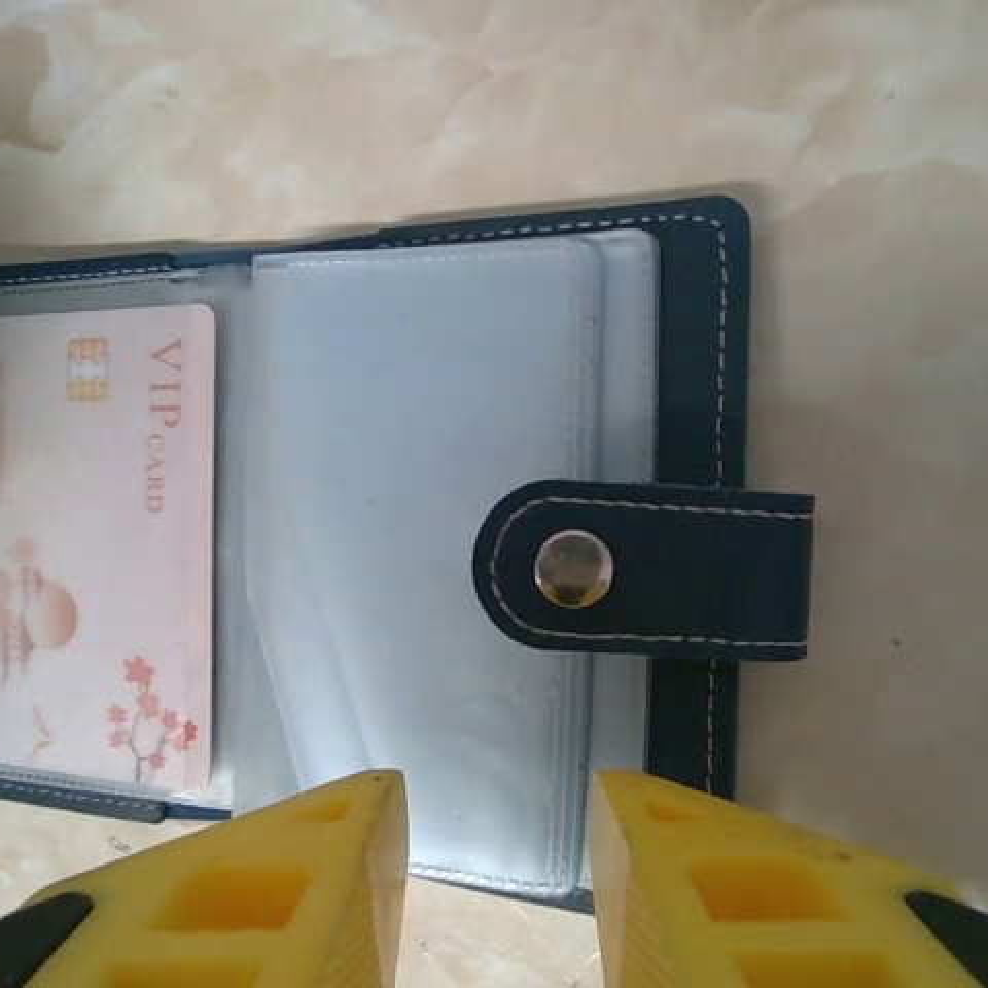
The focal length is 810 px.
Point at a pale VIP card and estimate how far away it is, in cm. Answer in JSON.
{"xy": [91, 558], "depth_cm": 14.9}
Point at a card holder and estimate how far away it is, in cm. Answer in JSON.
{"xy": [698, 350], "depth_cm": 11.6}
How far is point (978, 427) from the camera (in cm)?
10.7
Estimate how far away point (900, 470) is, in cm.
11.0
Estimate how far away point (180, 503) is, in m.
0.14
